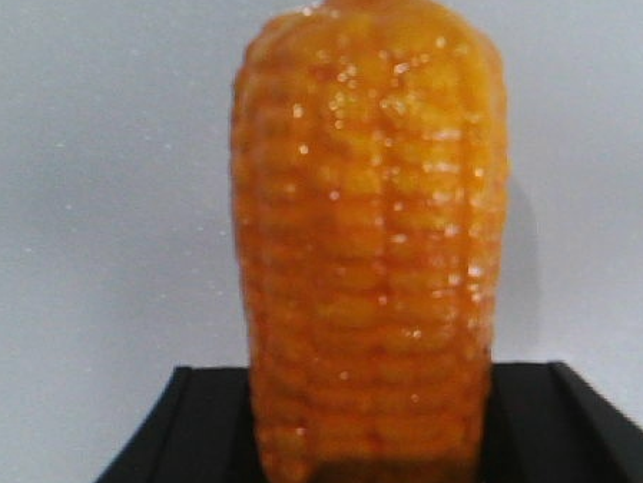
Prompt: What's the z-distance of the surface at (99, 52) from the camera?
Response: 5.8 in

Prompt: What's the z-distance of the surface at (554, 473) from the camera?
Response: 3.4 in

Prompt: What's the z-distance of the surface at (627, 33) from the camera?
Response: 5.3 in

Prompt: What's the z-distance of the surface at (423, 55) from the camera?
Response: 3.4 in

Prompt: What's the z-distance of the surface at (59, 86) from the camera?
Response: 5.9 in

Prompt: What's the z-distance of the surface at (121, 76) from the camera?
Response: 5.8 in

